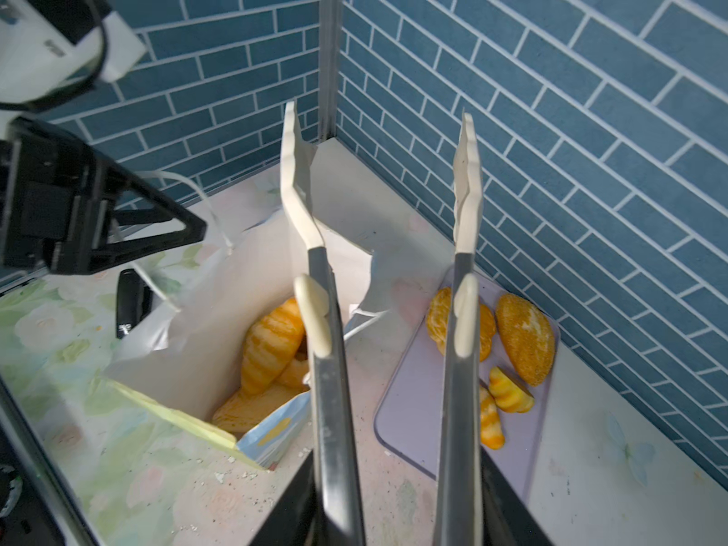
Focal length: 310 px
<question>Which is farther out, the oval loaf located at (525,338) or the point at (271,497)?</question>
<answer>oval loaf located at (525,338)</answer>
<question>what is distance of the ridged croissant located at (269,345) to the camera
(Unit: centimeters) Number only.</question>
<answer>39.7</answer>
<question>Can you see whether the point at (495,133) or the point at (682,183) is farther from the camera?</question>
<answer>point at (495,133)</answer>
